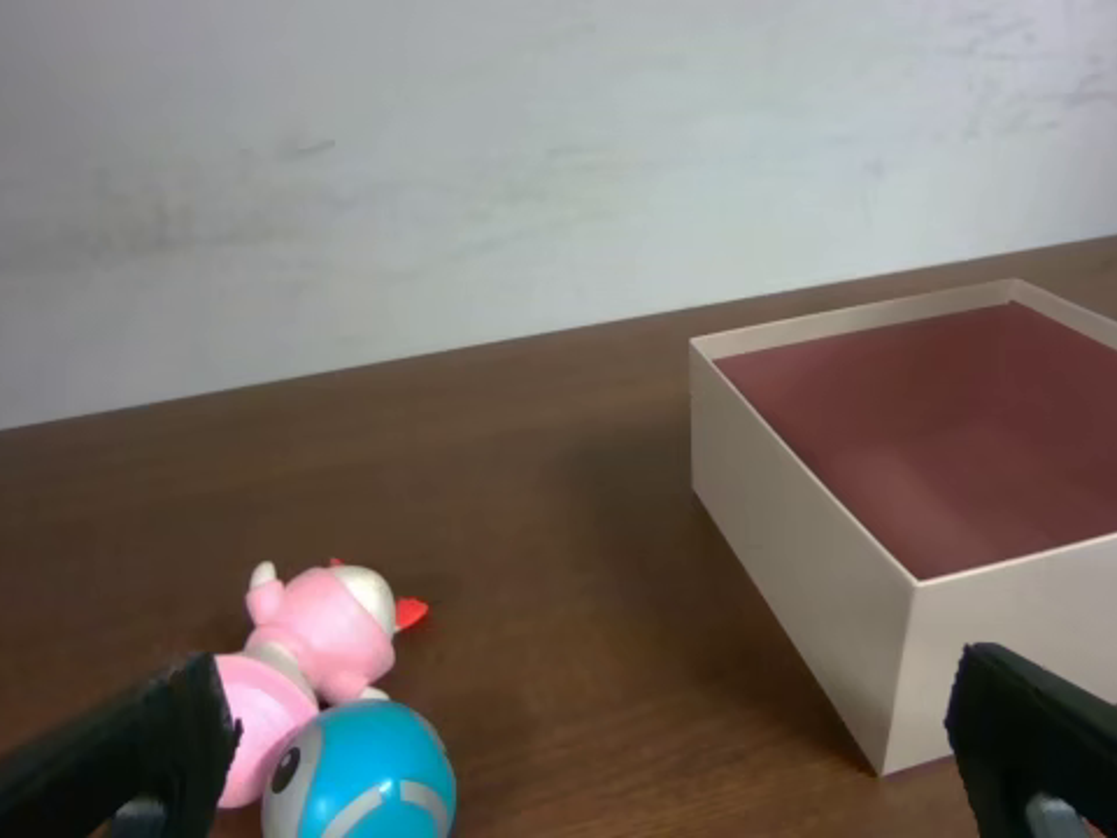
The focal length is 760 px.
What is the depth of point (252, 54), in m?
0.503
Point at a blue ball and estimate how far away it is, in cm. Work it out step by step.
Location: (359, 780)
Edges: (275, 769), (450, 769)
Apparent span = 450 − 275 = 175 px
Real span ≈ 5.3 cm
Depth = focal length × real span / apparent span = 760 × 5.3 / 175 = 23.0 cm
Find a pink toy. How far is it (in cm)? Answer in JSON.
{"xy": [329, 618], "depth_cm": 30.4}
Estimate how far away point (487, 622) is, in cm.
35.3
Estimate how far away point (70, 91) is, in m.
0.490
